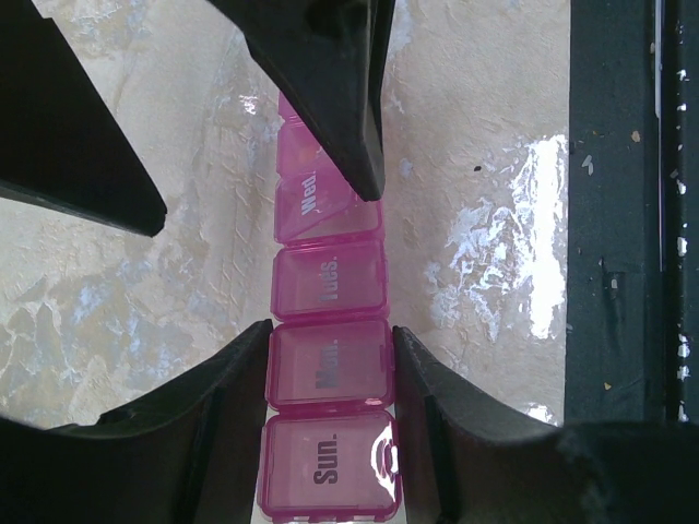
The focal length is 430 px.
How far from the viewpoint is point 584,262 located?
0.180m

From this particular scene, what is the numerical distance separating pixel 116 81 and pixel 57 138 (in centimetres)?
14.5

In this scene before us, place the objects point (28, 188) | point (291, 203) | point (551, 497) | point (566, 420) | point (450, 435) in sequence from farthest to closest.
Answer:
point (566, 420) > point (291, 203) > point (28, 188) > point (450, 435) > point (551, 497)

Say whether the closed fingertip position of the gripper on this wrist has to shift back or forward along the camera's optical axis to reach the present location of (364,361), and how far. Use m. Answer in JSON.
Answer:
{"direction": "back", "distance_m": 0.021}

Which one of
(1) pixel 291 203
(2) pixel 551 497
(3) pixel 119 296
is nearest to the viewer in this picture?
(2) pixel 551 497

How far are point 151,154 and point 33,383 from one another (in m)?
0.141

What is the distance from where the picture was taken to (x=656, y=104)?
17.9 centimetres

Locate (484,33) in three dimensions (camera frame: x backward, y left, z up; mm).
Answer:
(-196, -59, 108)

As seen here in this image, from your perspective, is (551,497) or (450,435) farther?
(450,435)

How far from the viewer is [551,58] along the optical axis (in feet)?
0.619

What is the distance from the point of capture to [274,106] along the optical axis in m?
0.214

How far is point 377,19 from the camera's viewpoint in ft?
0.350

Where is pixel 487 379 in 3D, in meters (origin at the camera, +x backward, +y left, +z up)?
(-0.183, -0.057, -0.049)

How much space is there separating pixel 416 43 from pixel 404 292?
0.389 feet

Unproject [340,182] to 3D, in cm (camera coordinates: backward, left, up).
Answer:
(-15.0, 0.6, 2.9)

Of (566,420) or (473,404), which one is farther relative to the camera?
(566,420)

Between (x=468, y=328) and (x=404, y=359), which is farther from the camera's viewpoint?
(x=468, y=328)

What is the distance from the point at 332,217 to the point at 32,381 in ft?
0.670

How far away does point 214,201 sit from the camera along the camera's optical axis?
21.6 centimetres

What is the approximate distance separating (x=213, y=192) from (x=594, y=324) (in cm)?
18.8

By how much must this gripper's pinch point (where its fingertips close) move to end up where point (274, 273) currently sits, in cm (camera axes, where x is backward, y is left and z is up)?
(0.0, 2.0, 2.2)

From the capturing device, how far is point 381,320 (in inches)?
5.20

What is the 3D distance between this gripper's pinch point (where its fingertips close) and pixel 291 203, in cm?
4.9

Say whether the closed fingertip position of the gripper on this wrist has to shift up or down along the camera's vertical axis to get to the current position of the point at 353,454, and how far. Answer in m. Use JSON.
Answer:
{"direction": "down", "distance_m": 0.027}

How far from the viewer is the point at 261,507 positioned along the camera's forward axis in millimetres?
114

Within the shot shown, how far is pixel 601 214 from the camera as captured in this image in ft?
0.592

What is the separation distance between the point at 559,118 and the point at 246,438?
0.178m
